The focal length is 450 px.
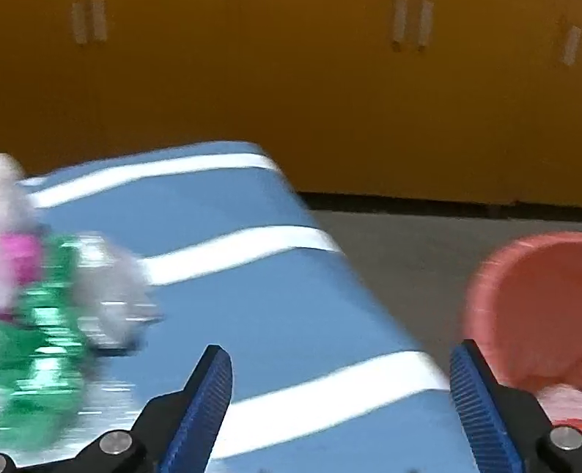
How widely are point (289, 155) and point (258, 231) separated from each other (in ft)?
2.733

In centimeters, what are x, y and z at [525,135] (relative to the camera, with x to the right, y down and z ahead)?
(61.0, -26.9, 105.1)

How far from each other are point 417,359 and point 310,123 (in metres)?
0.903

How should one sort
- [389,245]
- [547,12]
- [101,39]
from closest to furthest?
[547,12] → [101,39] → [389,245]

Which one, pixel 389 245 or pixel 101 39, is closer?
pixel 101 39

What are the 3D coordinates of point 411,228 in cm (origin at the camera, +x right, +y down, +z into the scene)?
(33.0, -2.2, 121.1)

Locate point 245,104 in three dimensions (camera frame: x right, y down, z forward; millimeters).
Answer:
(-113, -319, 1064)

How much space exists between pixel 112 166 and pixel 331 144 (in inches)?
30.36

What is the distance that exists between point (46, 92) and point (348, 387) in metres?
1.172

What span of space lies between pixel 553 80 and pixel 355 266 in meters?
0.693

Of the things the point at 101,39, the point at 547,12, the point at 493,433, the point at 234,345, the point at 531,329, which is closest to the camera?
the point at 493,433

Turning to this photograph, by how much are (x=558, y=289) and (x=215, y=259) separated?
30.3cm

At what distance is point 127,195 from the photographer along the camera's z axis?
1.241ft

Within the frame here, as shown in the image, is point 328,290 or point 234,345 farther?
point 328,290

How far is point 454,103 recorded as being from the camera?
102.2 centimetres

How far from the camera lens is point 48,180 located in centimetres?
40.4

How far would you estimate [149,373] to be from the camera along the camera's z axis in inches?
9.40

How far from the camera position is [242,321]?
10.67 inches

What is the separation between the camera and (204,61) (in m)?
1.000

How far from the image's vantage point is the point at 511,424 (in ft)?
0.245

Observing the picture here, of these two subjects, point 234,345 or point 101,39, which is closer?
point 234,345

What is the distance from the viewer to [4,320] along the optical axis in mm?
201

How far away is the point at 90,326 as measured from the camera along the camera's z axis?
0.237 m
